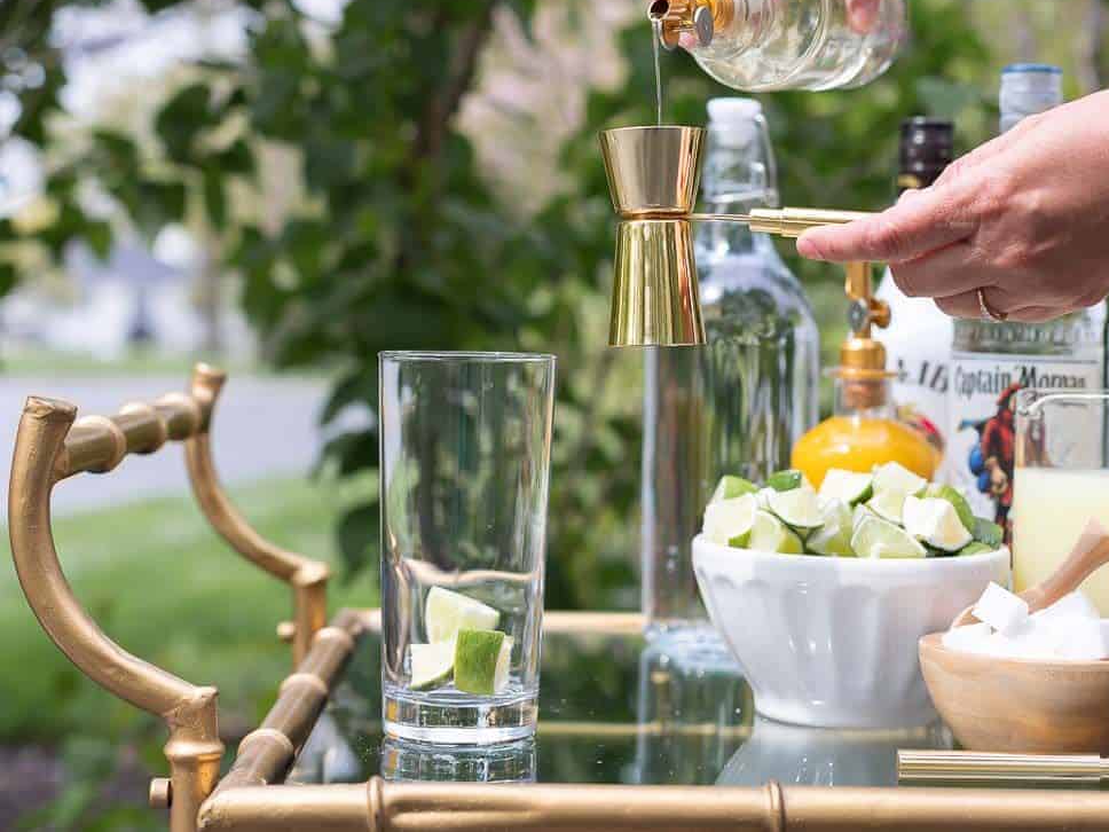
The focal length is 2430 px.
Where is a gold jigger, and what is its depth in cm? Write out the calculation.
Pixel: (667, 233)
Opposite edges: (658, 345), (681, 126)
Size in pixels = √((681 - 658)² + (345 - 126)²) = 220 px
Actual size ≈ 9.0 cm
Distance = focal length · actual size / size in pixels = 2430 · 9.0 / 220 = 99.4 cm
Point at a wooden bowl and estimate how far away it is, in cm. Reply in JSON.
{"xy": [1041, 699], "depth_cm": 91.8}
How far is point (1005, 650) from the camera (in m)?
0.934
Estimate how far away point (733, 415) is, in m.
1.232
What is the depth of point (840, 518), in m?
1.014
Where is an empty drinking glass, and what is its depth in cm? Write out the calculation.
Pixel: (463, 541)
Opposite edges: (457, 742), (469, 354)
Size in pixels = √((469 - 457)² + (742 - 354)²) = 388 px
Actual size ≈ 15.4 cm
Distance = focal length · actual size / size in pixels = 2430 · 15.4 / 388 = 96.4 cm
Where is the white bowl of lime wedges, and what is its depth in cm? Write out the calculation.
Pixel: (841, 593)
Opposite edges: (706, 606), (1008, 571)
Size in pixels = √((1008 - 706)² + (606 - 571)²) = 304 px
Actual size ≈ 12.6 cm
Distance = focal length · actual size / size in pixels = 2430 · 12.6 / 304 = 100.7 cm
